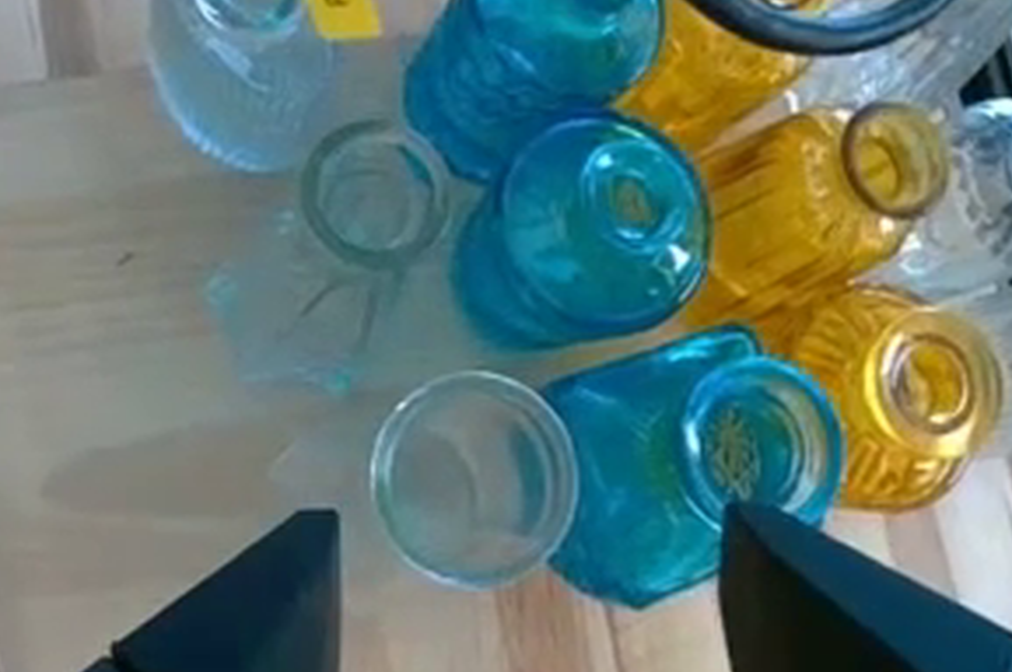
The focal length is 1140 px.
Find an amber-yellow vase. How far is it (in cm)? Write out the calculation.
Position in the image: (901, 358)
Edge pixels: (849, 289), (946, 491)
Apparent size = sqrt((946 - 849)^2 + (491 - 289)^2) = 224 px
Real size ≈ 6.7 cm
Depth = focal length * real size / apparent size = 1140 * 6.7 / 224 = 34.1 cm
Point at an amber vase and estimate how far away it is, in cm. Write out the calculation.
Position in the image: (831, 180)
Edge pixels: (779, 124), (834, 290)
Apparent size = sqrt((834 - 779)^2 + (290 - 124)^2) = 175 px
Real size ≈ 5.4 cm
Depth = focal length * real size / apparent size = 1140 * 5.4 / 175 = 35.2 cm
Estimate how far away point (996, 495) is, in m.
0.505
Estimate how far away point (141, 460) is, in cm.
36.7
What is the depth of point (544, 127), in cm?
34.6
